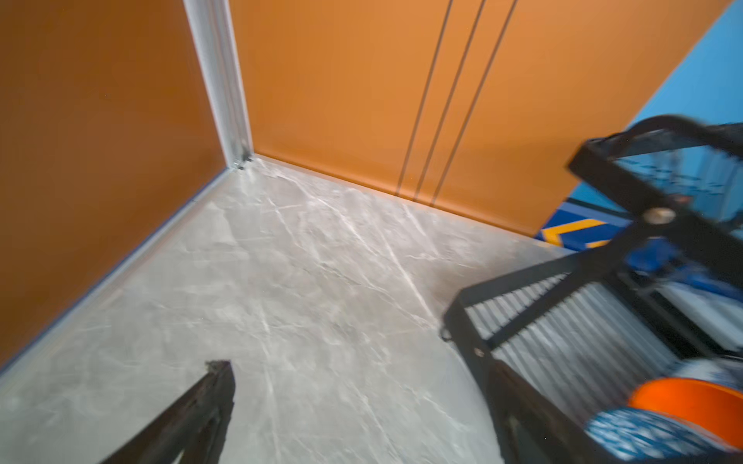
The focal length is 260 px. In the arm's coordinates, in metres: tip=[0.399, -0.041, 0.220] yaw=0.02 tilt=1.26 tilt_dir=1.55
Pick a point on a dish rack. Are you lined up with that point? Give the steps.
Dish rack: pixel (563, 332)
Going straight down, the gripper lands at: (326, 457)
Error right in the image ~ 0.311 m
Error up in the image ~ 0.125 m
Image right, in the arm's axes = (cos(yaw), sin(yaw)) = (cos(0.02), sin(0.02)) = (1.000, 0.020)
Image up, in the arm's axes = (-sin(yaw), cos(yaw)) = (-0.020, 1.000)
Move = error right * image right + error up * image up = 0.311 * (1.000, 0.020) + 0.125 * (-0.020, 1.000) = (0.308, 0.131) m
Target = tip + move = (0.399, -0.041) + (0.308, 0.131) = (0.707, 0.090) m
Length of the move = sqrt(0.308**2 + 0.131**2) = 0.335 m
Lined up (within 0.02 m)? 0.335 >= 0.02, so no
